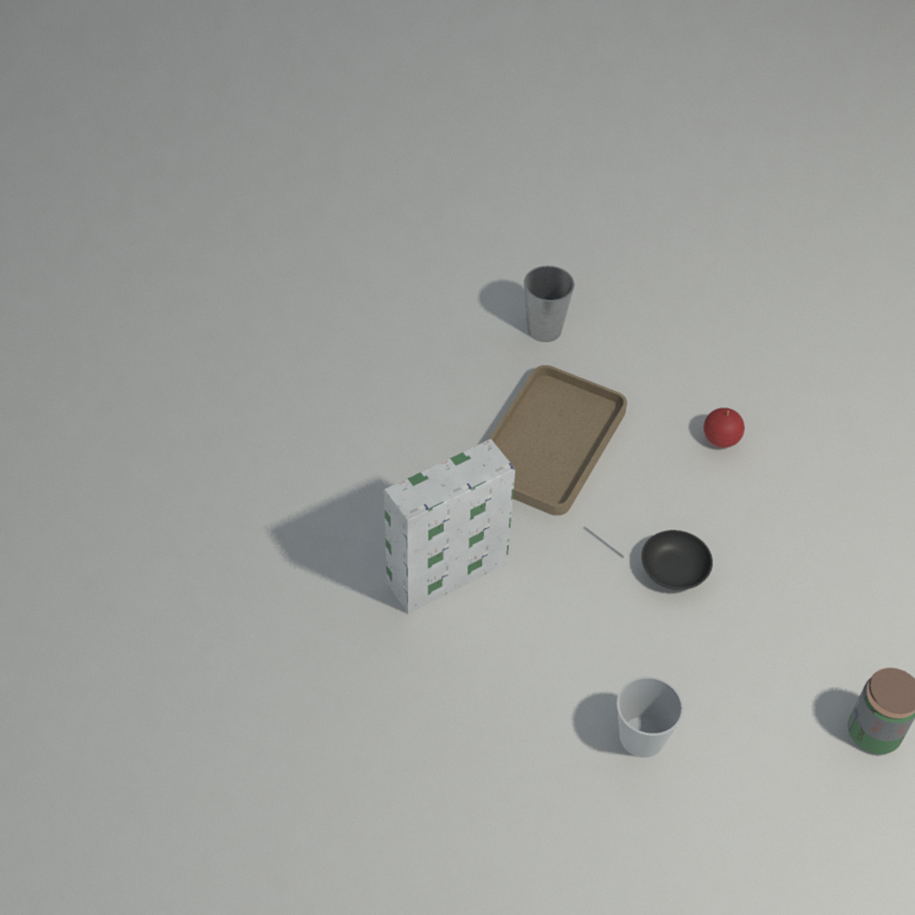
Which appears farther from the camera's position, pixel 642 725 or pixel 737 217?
pixel 737 217

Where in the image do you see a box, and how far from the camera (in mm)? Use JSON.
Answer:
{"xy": [448, 524], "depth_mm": 1906}

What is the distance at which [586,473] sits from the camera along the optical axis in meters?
2.148

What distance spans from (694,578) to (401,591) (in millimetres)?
412

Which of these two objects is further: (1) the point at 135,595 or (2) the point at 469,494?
(1) the point at 135,595

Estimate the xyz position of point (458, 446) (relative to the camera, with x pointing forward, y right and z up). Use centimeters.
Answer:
(220.1, 0.2, 1.6)

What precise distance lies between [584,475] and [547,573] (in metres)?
0.170

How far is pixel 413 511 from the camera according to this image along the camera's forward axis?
185.4 cm

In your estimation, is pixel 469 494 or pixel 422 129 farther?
pixel 422 129

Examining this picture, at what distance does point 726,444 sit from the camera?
2181 millimetres

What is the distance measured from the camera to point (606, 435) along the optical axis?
2.193m

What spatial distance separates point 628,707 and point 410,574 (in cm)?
33.3

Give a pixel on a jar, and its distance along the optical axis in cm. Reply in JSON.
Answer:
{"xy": [883, 711], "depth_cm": 181.9}

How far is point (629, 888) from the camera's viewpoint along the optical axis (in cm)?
177.8

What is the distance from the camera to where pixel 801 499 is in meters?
2.153

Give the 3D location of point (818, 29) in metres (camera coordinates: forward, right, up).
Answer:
(2.875, 0.708, 0.839)

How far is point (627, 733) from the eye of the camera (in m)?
1.844

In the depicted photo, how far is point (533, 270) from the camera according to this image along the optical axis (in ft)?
7.515

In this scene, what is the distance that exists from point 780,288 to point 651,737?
91.8 cm
